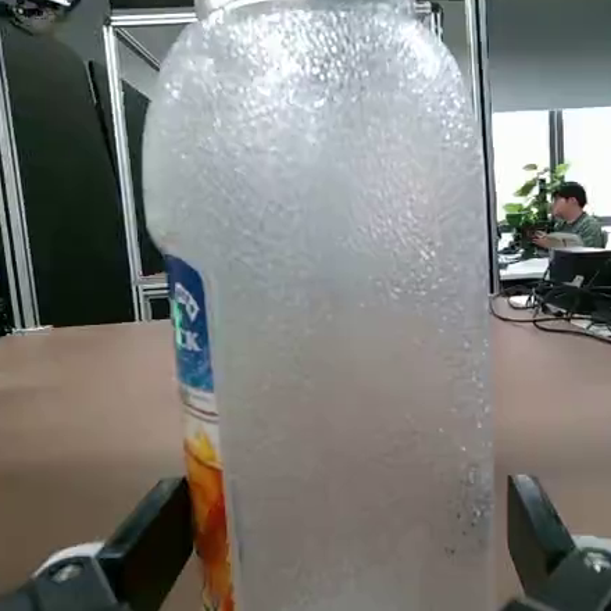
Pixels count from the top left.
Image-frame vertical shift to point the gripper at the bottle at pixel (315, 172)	up
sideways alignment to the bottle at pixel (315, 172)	left 0.005m
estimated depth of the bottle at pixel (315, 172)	0.106m
